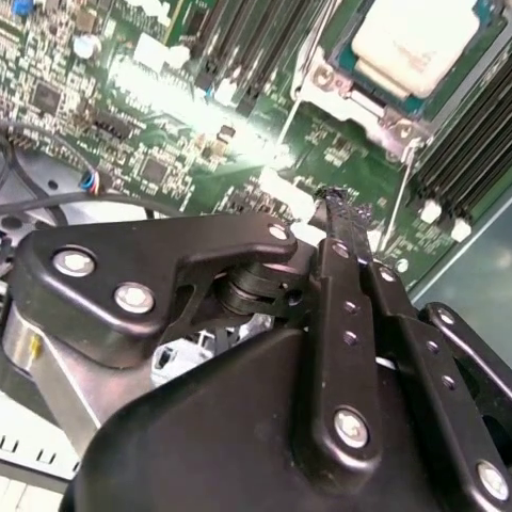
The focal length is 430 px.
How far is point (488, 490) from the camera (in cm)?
6.3
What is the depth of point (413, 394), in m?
0.084
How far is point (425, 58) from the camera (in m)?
0.182
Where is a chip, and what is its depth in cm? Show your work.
Location: (45, 96)
Edges: (33, 94), (59, 103)
Size in pixels = √((59 - 33)² + (103 - 94)²) = 28 px
Actual size ≈ 1.2 cm
Distance = focal length · actual size / size in pixels = 430 · 1.2 / 28 = 18.4 cm
